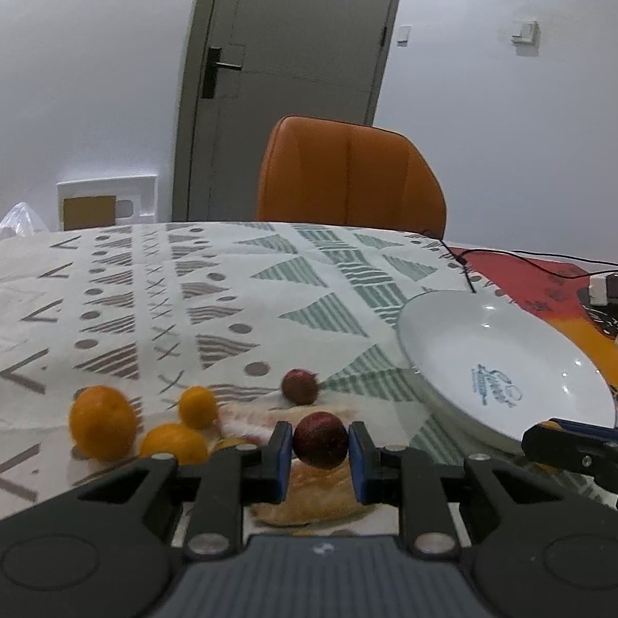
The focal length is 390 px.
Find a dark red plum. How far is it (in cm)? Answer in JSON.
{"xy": [321, 440], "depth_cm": 13.9}
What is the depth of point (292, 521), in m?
0.18
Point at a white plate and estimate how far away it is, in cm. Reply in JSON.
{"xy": [534, 346], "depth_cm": 33.9}
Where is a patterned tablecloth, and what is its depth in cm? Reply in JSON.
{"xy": [233, 294], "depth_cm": 35.0}
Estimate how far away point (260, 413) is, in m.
0.23
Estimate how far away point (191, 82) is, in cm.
123.5
